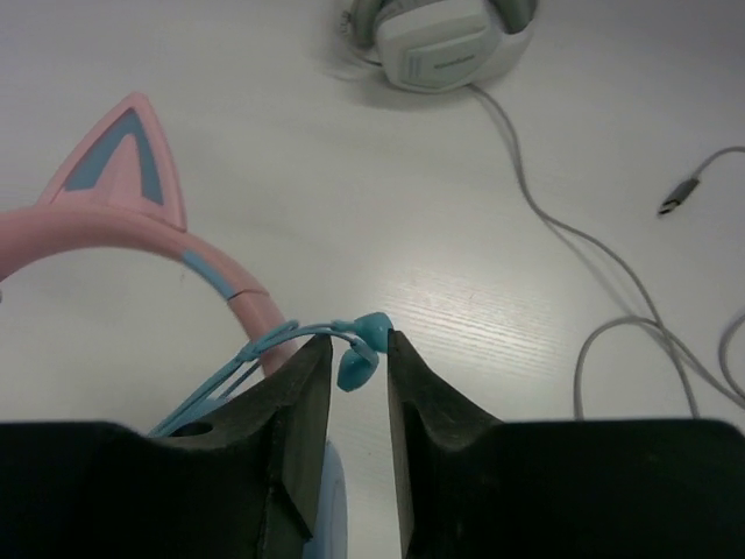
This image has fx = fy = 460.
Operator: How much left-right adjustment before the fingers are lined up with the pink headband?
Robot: left by 8.2 cm
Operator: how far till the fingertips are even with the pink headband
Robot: 3.9 cm
